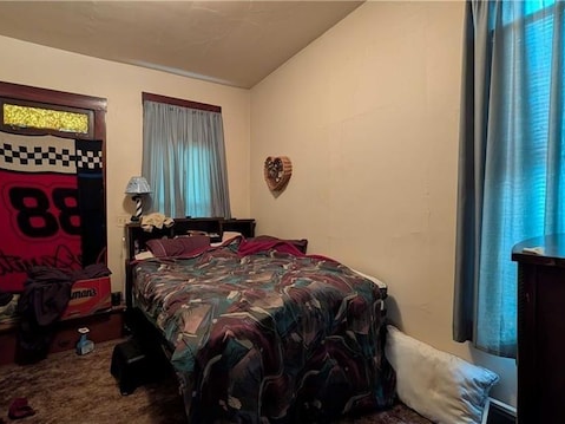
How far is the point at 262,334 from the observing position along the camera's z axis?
1389 mm

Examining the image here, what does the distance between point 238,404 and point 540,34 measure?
2.09 metres

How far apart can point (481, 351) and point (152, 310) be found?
1797 mm

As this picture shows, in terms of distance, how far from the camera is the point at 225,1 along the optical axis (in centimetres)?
223

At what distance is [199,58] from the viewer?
121 inches

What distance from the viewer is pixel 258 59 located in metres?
3.18

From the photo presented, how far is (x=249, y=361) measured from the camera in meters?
1.31

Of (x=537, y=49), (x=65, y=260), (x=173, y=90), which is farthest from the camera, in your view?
(x=173, y=90)

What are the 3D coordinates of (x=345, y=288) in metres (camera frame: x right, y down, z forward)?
(0.36, 0.45, 1.82)

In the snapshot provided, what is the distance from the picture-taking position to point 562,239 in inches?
37.7

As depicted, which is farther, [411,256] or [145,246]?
[145,246]

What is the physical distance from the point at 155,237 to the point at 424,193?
8.41 feet

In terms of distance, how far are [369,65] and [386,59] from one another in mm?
146

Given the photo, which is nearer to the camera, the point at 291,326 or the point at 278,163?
the point at 291,326

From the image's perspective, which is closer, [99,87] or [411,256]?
[411,256]

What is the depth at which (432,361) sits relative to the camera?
5.73ft

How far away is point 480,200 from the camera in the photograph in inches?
63.3

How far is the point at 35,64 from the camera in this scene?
2686mm

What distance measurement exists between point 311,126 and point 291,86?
0.61 metres

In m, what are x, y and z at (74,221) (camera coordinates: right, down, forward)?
(-2.03, 0.09, 2.83)

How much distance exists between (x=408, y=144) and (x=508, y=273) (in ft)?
3.13

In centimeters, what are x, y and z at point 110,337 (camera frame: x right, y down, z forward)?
(-156, 113, 263)

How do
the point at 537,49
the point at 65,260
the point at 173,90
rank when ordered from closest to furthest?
the point at 537,49
the point at 65,260
the point at 173,90
